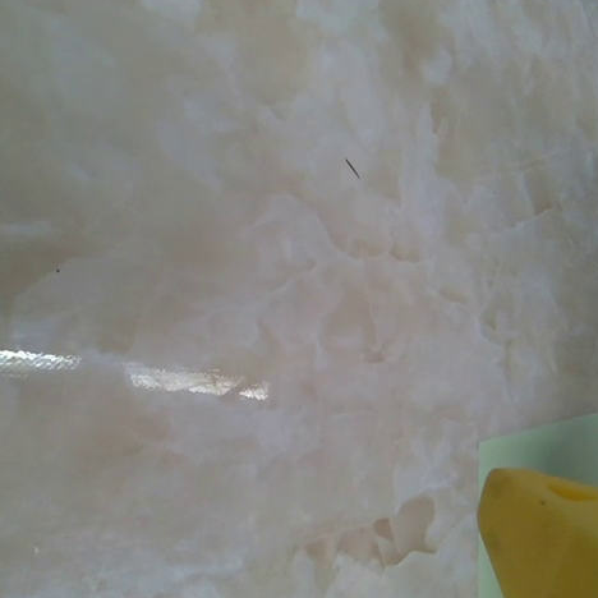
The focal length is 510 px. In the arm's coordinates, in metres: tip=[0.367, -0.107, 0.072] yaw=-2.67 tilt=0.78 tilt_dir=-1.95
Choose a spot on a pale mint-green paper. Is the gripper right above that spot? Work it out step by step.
Pale mint-green paper: at (588, 450)
Where the gripper would land: (107, 432)
Gap right in the image ≈ 0.308 m
Gap up in the image ≈ -0.048 m
Image right, in the arm's axes = (cos(yaw), sin(yaw)) = (cos(-2.67), sin(-2.67)) = (-0.891, -0.454)
Image up, in the arm's axes = (-sin(yaw), cos(yaw)) = (0.454, -0.891)
Move = gap right × image right + gap up × image up = 0.308 × (-0.891, -0.454) + (-0.048) × (0.454, -0.891) = (-0.296, -0.097) m
Target = tip + move = (0.367, -0.107) + (-0.296, -0.097) = (0.071, -0.204) m
Distance to move = √((-0.296)² + (-0.097)²) = 0.311 m
Lined up (within 0.02 m)? 0.311 ≥ 0.02, so no
